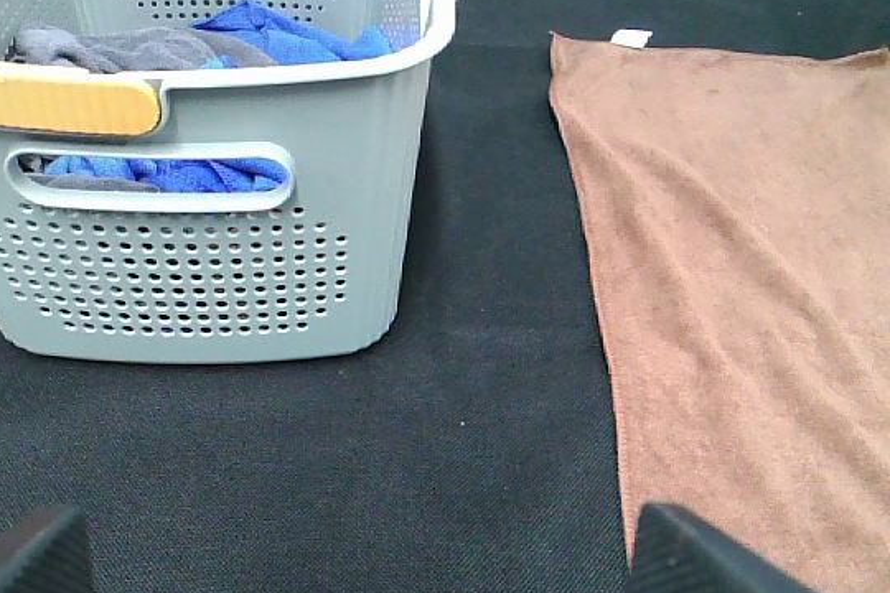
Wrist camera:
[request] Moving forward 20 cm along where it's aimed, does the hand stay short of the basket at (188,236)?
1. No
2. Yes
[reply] 2
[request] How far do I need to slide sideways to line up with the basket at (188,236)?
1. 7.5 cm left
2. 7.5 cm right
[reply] 1
